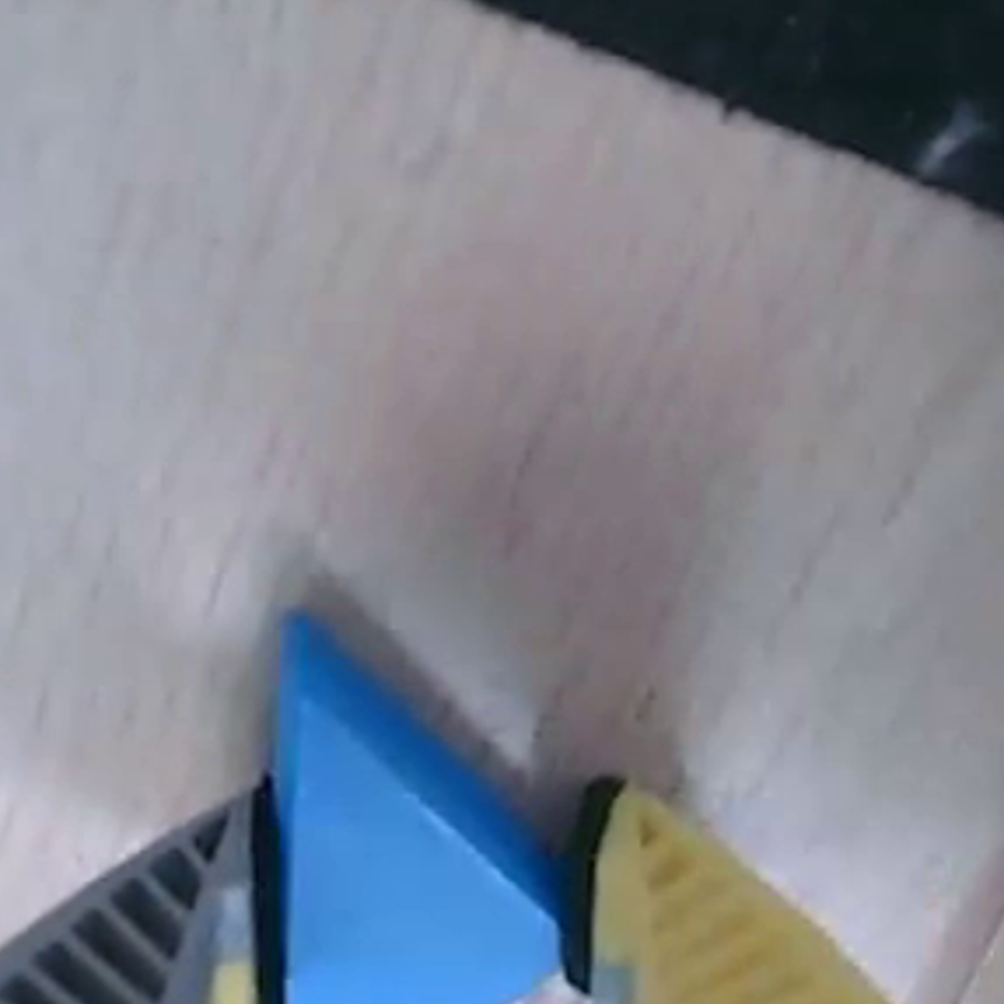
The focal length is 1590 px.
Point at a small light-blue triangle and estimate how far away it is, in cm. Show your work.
Position in the image: (365, 942)
Edge pixels: (257, 888), (561, 901)
Apparent span = √((561 - 257)² + (901 - 888)²) = 304 px
True span ≈ 2.2 cm
Distance from the camera = focal length · true span / apparent span = 1590 · 2.2 / 304 = 11.5 cm
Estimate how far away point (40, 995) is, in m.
0.098
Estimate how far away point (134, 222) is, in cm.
9.6
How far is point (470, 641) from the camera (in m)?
0.111
